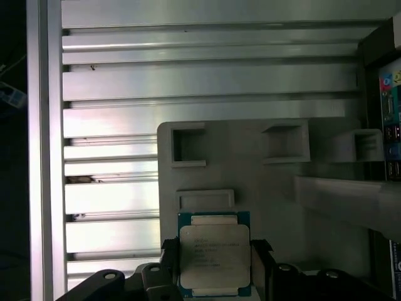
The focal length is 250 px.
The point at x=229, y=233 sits 0.15 metres from the camera.
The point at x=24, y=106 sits 1.03 metres from the camera.
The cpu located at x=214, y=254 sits 0.14 metres from the camera.
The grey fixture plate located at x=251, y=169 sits 0.26 metres from the camera.
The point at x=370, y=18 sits 0.27 metres from the camera.
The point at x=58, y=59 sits 0.26 metres from the camera.
